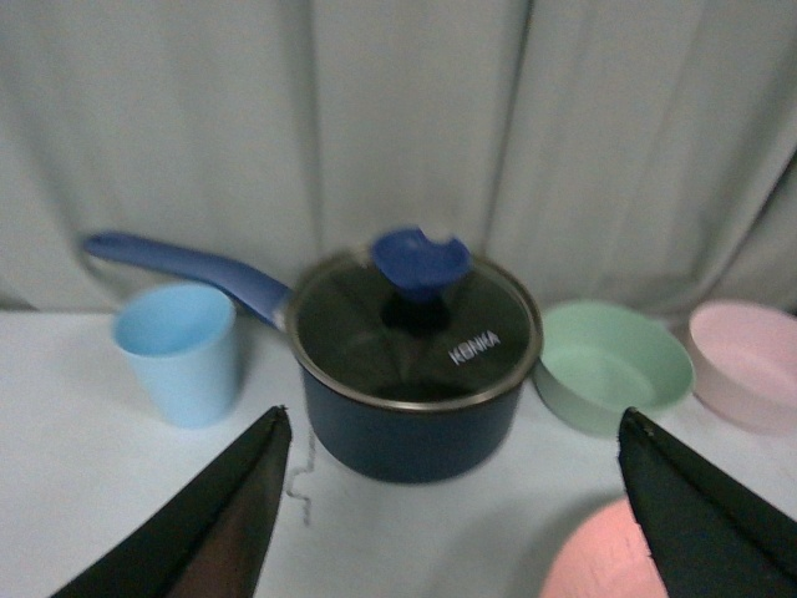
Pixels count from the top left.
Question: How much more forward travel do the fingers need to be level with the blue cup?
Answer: Roughly 0.226 m

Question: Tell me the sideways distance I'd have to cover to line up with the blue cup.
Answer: 0.170 m to the left

